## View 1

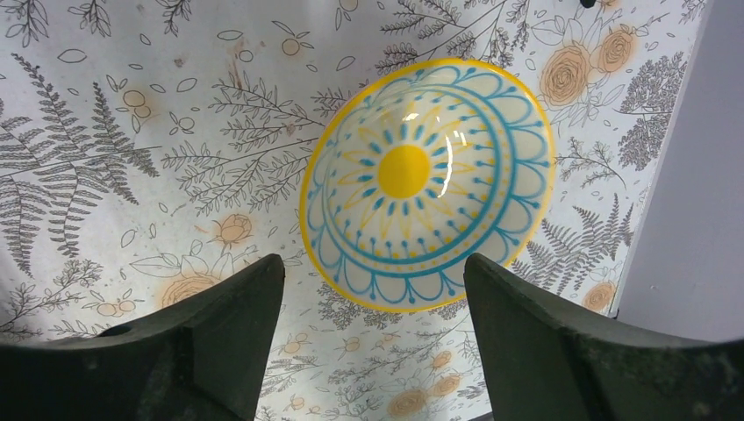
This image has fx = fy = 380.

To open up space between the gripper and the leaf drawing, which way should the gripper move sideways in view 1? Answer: Left.
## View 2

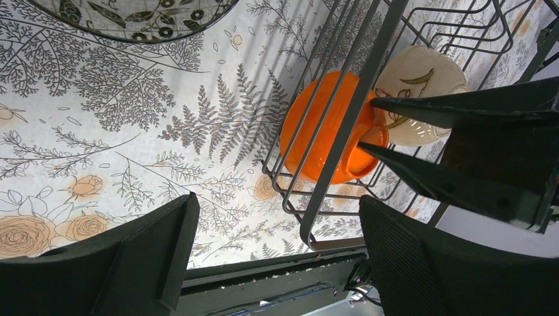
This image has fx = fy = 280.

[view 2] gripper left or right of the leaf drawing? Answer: Right.
